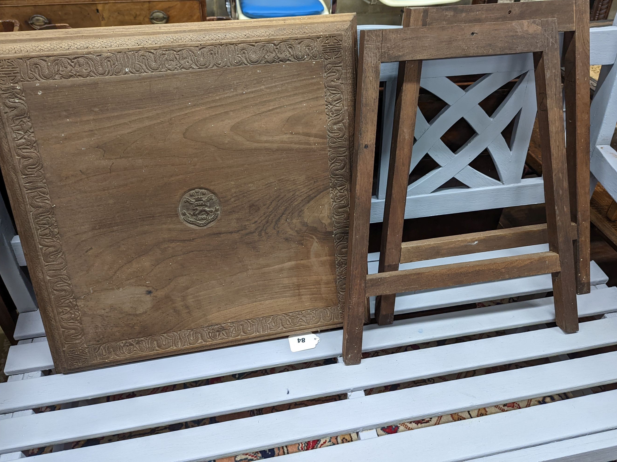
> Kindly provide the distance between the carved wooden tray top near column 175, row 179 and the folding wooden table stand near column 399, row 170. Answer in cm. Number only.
39.5
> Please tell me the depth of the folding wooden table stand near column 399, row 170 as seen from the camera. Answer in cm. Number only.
99.6
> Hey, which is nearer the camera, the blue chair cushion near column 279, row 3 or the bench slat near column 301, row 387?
bench slat
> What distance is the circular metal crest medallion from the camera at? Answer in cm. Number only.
100.7
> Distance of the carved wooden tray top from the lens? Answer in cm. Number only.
98.1
